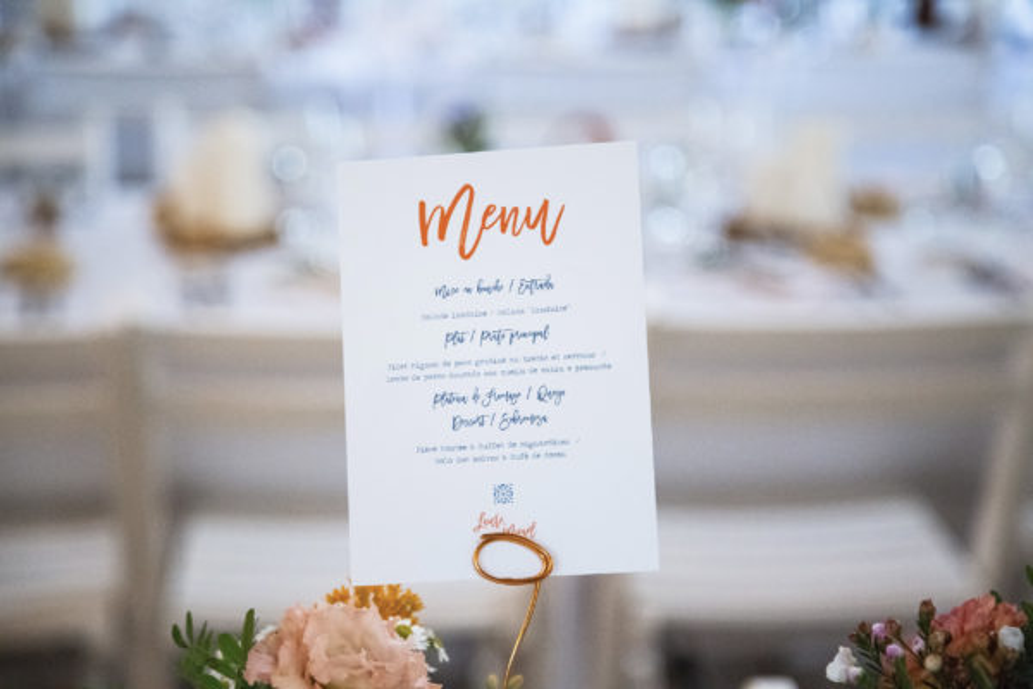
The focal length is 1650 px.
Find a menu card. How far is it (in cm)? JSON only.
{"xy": [494, 360], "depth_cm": 82.0}
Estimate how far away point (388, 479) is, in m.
0.827
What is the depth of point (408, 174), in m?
0.824
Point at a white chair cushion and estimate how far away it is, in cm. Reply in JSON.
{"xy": [302, 572], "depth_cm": 176.1}
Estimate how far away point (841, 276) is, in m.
2.154
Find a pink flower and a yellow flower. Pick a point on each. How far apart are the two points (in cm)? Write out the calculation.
Pink flower: pixel (977, 624), depth: about 77.6 cm
Yellow flower: pixel (381, 600), depth: about 81.0 cm
Gap across the image: about 28.2 cm
Depth gap = 81.0 - 77.6 = 3.4 cm
Distance = sqrt(gap across the image^2 + depth gap^2) = sqrt(28.2^2 + 3.4^2) = 28.4 cm
